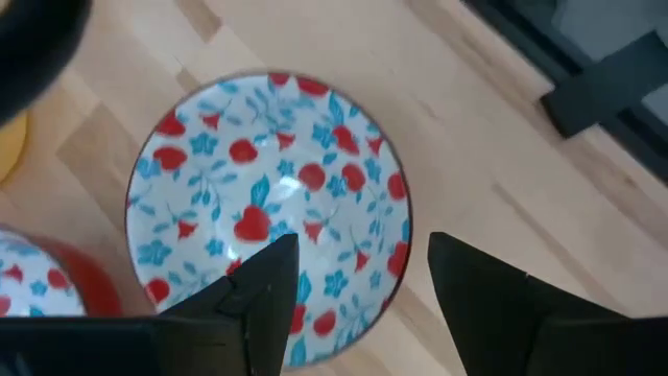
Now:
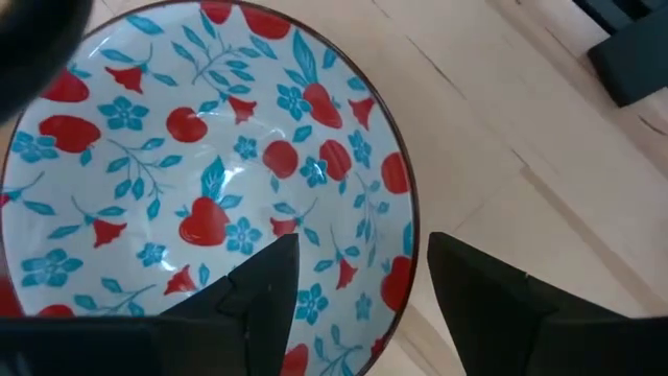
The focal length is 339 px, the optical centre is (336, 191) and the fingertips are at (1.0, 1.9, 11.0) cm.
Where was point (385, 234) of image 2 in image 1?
[390, 229]
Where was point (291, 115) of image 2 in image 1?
[322, 145]
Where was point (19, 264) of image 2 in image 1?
[136, 249]
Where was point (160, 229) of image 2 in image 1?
[220, 228]
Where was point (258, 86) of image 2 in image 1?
[298, 124]
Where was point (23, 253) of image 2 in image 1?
[138, 241]
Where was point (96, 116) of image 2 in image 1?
[187, 146]
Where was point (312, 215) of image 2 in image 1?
[336, 218]
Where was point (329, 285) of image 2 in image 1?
[349, 269]
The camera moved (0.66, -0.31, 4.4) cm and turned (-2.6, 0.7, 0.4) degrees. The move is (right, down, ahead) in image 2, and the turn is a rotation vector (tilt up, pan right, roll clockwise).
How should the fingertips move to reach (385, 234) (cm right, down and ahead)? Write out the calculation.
Match in image 1: (390, 229)
Lens distortion: small
With the camera's turn undone = (390, 229) rotated by (2.6, -0.7, -0.4) degrees = (386, 213)
Shift in y = 213 - 234 = -21 px
Pixels from centre = 213 - 191 = 22 px
Depth = (focal length × move down - pixels from centre × move ahead) / shift = (339 × (-0.31) - 22 × 4.4) / (-21) = (-105.09 - 96.8) / (-21) = -201.89 / (-21) = 9.6 cm
Right of the camera = (x - centre x) × depth / focal length = (385 - 336) × 9.6 / 339 = 1.4 cm
Down from the camera = (y - centre y) × depth / focal length = (234 - 191) × 9.6 / 339 = 1.2 cm
Offset = (right, down, depth) - fingertips = (1.4, 1.2, 9.6) - (1.0, 1.9, 11.0) = (0.4, -0.7, -1.4) cm
Between the fingers? maybe
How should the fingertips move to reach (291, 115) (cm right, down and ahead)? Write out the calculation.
Match in image 1: (322, 145)
Lens distortion: small
With the camera's turn undone = (322, 145) rotated by (2.6, -0.7, -0.4) degrees = (317, 129)
Shift in x = 317 - 291 = 26 px
Pixels from centre = 317 - 336 = -19 px
Depth = (focal length × move right - pixels from centre × move ahead) / shift = (339 × 0.66 - (-19) × 4.4) / 26 = (223.74 - (-83.6)) / 26 = 307.34 / 26 = 11.8 cm
Right of the camera = (x - centre x) × depth / focal length = (291 - 336) × 11.8 / 339 = -1.6 cm
Down from the camera = (y - centre y) × depth / focal length = (115 - 191) × 11.8 / 339 = -2.6 cm
Offset = (right, down, depth) - fingertips = (-1.6, -2.6, 11.8) - (1.0, 1.9, 11.0) = (-2.6, -4.5, 0.8) cm
Between the fingers? no
